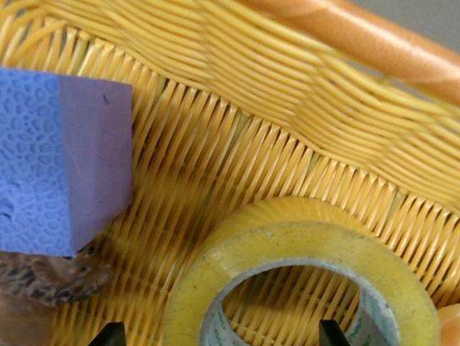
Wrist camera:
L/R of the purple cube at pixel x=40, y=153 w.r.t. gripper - Left.
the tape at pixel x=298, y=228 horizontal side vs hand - Right.
